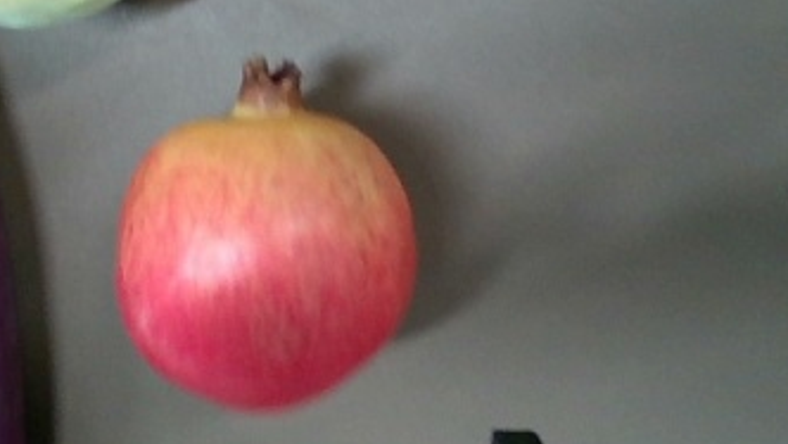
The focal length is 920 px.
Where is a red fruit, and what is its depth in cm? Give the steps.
Pixel: (264, 255)
Edges: (145, 355), (380, 148)
Span in the image = √((380 − 145)² + (355 − 148)²) = 313 px
Physical span ≈ 7.6 cm
Distance from the camera = focal length × physical span ÷ span in the image = 920 × 7.6 ÷ 313 = 22.3 cm
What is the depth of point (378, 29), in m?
0.259
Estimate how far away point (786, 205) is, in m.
0.237
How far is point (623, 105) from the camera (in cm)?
24.4
